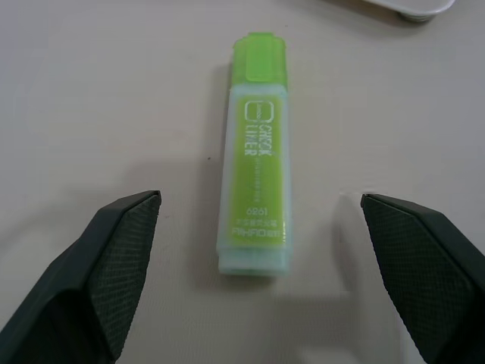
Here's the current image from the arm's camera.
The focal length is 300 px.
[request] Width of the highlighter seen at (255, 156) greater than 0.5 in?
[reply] yes
